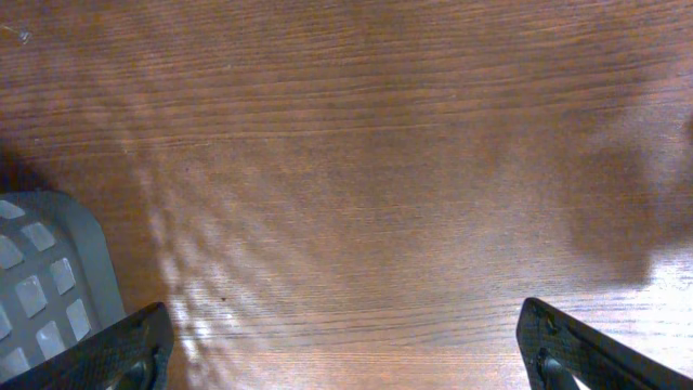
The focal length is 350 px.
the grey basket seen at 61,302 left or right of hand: left
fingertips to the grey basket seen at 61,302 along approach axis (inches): 4
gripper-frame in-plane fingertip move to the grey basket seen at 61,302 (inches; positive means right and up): -7, -3
